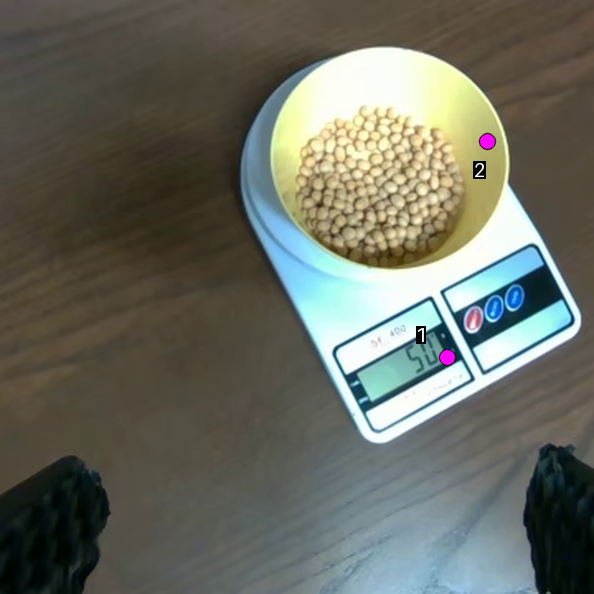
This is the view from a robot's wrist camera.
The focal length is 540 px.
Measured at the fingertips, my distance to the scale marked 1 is 9 in.
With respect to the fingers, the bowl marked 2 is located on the right.
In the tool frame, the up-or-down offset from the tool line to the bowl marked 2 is 1 in up.
